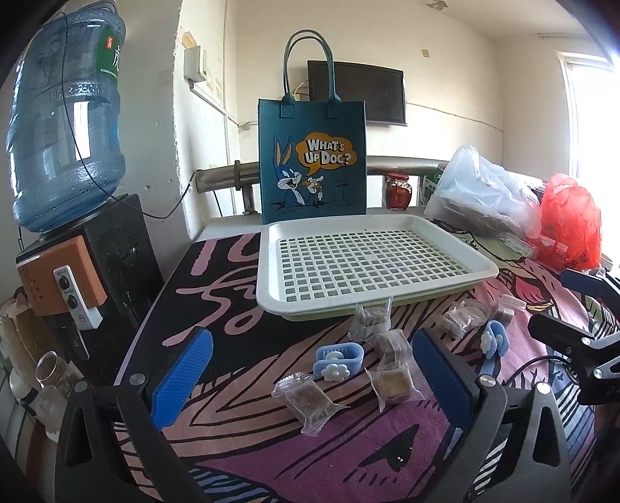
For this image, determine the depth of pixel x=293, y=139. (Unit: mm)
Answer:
498mm
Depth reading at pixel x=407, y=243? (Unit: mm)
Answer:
394mm
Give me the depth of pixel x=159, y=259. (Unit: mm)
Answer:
486mm
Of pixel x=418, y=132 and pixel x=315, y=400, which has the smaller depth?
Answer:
pixel x=315, y=400
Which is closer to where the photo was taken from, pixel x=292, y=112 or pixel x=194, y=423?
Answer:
pixel x=194, y=423
